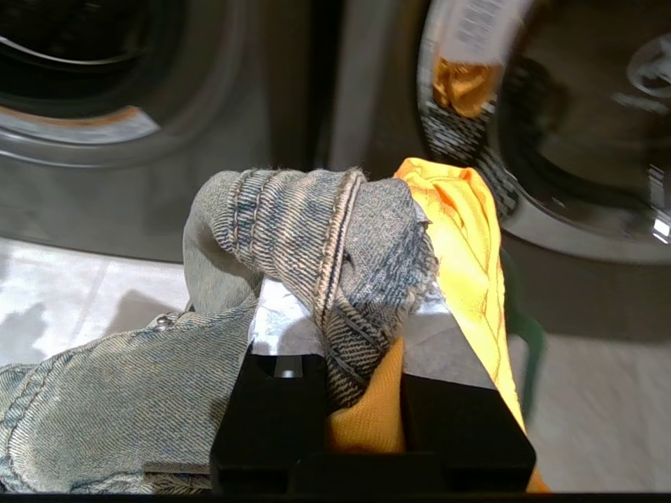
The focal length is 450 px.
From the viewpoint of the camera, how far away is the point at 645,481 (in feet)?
2.60

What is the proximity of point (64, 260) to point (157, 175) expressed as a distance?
0.38 metres

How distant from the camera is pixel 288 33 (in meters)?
0.43

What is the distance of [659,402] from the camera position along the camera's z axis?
34.07 inches

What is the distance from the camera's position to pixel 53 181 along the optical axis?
64.3 cm

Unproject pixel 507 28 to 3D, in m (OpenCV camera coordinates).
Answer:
(0.132, -0.171, 0.351)

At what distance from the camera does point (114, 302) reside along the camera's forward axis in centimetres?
82.1

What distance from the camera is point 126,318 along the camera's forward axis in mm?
811

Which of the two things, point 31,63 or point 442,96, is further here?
point 31,63

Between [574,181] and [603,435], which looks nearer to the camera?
[574,181]

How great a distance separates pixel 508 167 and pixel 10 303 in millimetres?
871

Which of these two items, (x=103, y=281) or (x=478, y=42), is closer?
(x=478, y=42)

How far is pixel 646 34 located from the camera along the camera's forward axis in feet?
1.12

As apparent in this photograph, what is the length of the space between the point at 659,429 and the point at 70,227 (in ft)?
3.68

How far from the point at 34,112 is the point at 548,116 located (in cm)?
61.1

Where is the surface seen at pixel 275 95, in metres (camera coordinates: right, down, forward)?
(-0.065, -0.171, 0.487)

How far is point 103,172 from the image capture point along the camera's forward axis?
0.61 m
